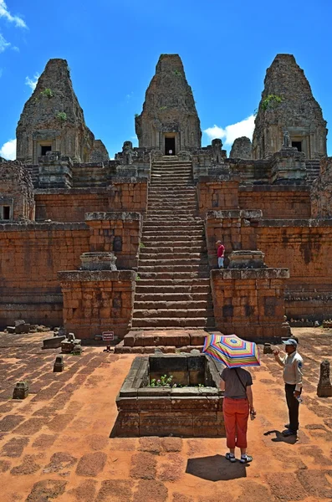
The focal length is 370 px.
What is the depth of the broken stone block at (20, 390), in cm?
500.4
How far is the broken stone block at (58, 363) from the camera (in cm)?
617.2
